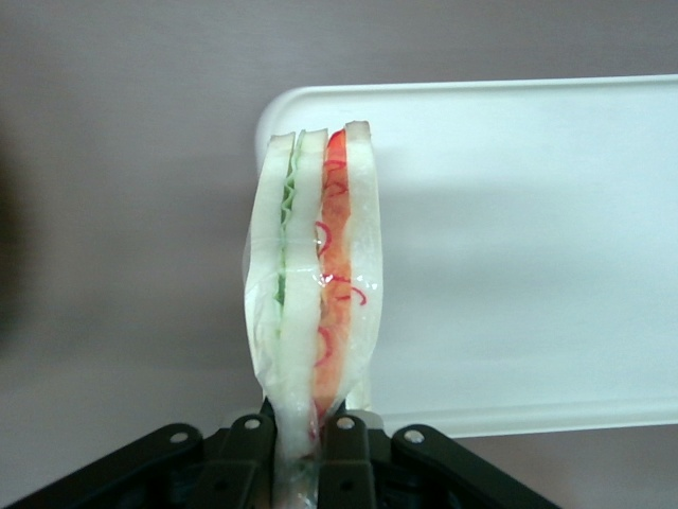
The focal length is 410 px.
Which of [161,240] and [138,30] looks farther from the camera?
[161,240]

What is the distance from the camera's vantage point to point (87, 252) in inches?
11.17

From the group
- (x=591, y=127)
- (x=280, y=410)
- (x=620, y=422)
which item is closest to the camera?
(x=280, y=410)

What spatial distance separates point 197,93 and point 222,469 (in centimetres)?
23.2

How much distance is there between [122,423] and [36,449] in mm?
74

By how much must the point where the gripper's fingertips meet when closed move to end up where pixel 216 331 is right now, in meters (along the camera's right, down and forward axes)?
(-0.082, 0.001, 0.143)

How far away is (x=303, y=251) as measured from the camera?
140 mm

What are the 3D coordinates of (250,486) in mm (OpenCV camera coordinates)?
(-19, 48, 86)

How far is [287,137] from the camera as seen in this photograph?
18.8 cm

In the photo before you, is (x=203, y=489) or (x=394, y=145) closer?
(x=203, y=489)

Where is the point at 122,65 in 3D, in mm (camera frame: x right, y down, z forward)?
(-134, -119, 249)

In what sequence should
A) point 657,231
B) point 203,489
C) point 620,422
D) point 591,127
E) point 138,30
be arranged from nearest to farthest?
point 203,489 → point 138,30 → point 591,127 → point 657,231 → point 620,422

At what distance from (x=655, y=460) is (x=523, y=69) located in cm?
35.5

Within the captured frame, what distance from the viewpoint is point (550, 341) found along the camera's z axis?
321mm

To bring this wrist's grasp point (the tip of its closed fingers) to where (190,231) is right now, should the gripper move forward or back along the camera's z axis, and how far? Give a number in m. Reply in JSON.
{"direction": "forward", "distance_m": 0.119}

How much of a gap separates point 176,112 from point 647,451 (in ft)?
1.532

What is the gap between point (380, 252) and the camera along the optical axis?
0.144m

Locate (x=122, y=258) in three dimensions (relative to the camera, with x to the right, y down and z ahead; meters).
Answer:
(-0.154, -0.001, 0.286)

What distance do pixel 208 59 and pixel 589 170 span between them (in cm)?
26.1

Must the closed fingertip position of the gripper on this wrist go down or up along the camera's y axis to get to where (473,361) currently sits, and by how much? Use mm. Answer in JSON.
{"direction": "down", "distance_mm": 27}

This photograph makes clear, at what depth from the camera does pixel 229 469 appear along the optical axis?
0.091m

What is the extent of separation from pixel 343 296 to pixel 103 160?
0.218 m

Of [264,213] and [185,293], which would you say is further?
[185,293]

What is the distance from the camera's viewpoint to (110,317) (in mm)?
299

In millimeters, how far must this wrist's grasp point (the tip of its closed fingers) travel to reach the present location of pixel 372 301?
52

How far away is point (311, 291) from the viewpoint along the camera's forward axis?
13.2cm

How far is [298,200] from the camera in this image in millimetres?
156
